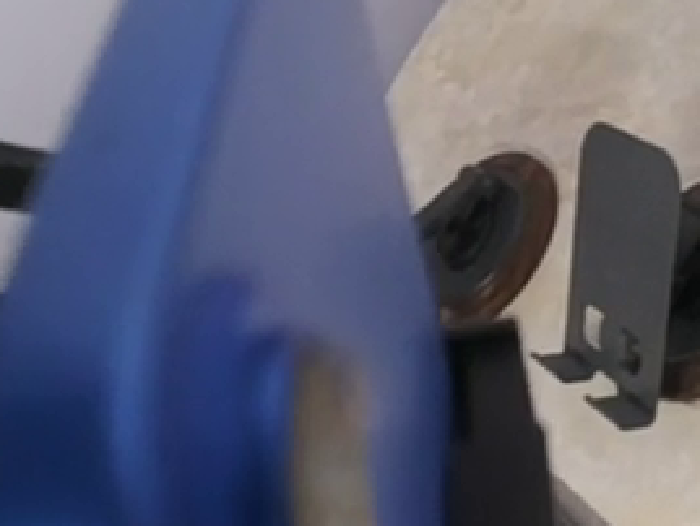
Give me the range from the camera to the spot at pixel (363, 74).
a: 3.0cm
b: 9.8cm
c: 5.4cm
=> b
How much farther from the viewer is the spot at pixel (550, 243) than the spot at pixel (636, 316)?
a: 18.2cm
b: 11.7cm
=> b
What margin of depth does the spot at pixel (558, 430) have over the spot at pixel (376, 334)?
a: 42.9cm
b: 67.5cm
c: 27.3cm
d: 17.4cm
=> a
What's the range from the camera to the spot at pixel (628, 277)?
a: 27.7cm
b: 46.7cm
c: 78.7cm
=> b
Work out how far the spot at pixel (162, 266) is from the camera's viewpoint.
a: 5.1cm
b: 10.5cm
=> a
How far off is the spot at pixel (550, 243) from the spot at pixel (636, 316)?
a: 17.1cm
b: 12.1cm
=> b
